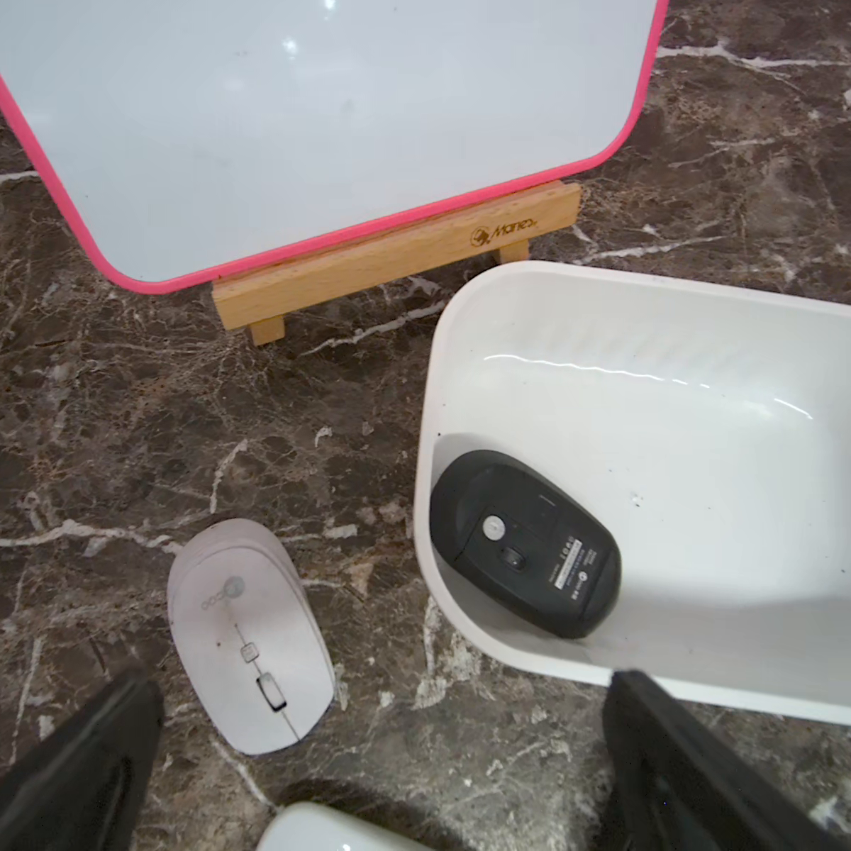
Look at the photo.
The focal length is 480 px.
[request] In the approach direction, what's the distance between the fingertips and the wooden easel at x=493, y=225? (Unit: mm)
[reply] In the gripper's forward direction, the gap from the tips to the wooden easel at x=493, y=225 measures 191 millimeters.
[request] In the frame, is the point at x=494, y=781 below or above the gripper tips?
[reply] The point at x=494, y=781 appears below the gripper tips in the frame.
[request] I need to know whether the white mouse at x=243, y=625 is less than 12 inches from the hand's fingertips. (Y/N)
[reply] Y
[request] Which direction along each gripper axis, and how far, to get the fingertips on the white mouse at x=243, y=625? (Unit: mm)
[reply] The hand-frame displacement from the fingertips to the white mouse at x=243, y=625 is 60 millimeters to the left, 78 millimeters down and 85 millimeters forward.
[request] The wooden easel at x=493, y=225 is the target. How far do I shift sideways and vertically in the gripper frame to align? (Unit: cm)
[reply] To center the wooden easel at x=493, y=225 on the tool axis, the gripper moves 5.6 centimeters to the right and 6.4 centimeters up.
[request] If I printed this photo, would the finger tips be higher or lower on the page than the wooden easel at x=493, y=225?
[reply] The finger tips are lower in the photo.
